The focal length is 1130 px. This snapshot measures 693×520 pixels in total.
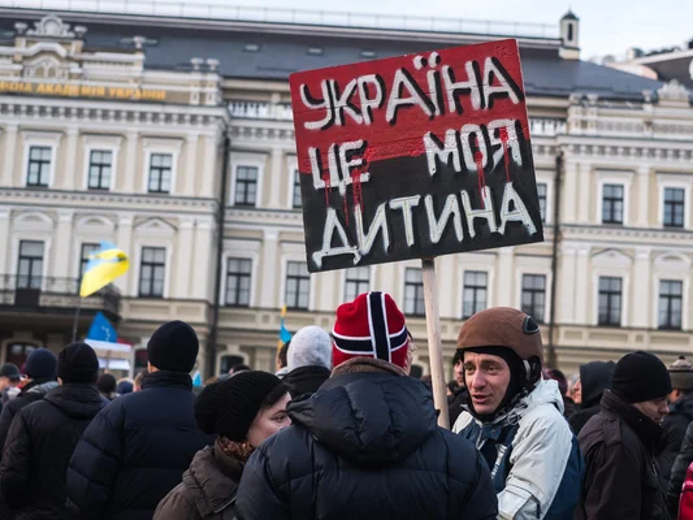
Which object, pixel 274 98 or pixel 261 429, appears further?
pixel 274 98

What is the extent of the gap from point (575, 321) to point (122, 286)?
13778 mm

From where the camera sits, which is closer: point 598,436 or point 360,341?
point 360,341

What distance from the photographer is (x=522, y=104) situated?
5.35 metres

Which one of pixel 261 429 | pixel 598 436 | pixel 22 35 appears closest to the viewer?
pixel 261 429

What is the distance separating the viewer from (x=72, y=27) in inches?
1570

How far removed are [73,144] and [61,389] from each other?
95.6 feet

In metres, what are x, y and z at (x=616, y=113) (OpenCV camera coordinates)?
(8.51, -4.60, 35.78)

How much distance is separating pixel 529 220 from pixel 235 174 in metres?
30.8

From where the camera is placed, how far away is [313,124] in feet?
18.0

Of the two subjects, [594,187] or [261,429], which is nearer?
[261,429]

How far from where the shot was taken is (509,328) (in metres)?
4.02

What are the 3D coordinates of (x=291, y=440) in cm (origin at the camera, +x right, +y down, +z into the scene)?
(-15, 49, 308)

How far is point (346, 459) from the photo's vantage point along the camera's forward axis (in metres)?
3.03

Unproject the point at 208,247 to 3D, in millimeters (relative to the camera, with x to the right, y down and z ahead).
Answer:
(-4129, -370, 33970)

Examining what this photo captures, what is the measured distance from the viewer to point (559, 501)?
12.8 feet

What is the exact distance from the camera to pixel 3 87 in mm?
33987

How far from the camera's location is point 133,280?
111ft

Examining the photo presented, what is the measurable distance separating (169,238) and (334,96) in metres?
29.0

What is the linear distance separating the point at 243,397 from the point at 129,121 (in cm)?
3126

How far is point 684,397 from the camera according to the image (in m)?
7.86

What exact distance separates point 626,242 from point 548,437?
3251cm

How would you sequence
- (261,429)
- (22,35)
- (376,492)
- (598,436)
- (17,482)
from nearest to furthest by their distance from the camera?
(376,492) → (261,429) → (598,436) → (17,482) → (22,35)
